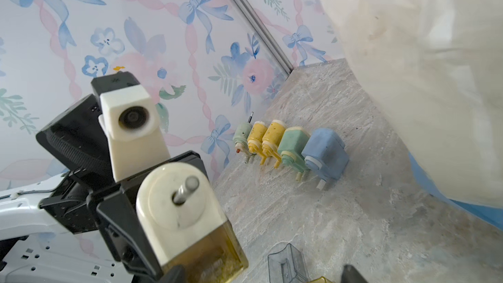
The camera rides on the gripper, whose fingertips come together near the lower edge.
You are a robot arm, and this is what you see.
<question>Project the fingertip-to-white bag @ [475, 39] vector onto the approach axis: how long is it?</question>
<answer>5.6 cm</answer>
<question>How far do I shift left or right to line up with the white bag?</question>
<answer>right by 9.7 cm</answer>
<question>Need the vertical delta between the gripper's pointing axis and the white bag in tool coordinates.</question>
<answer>up by 8.1 cm</answer>
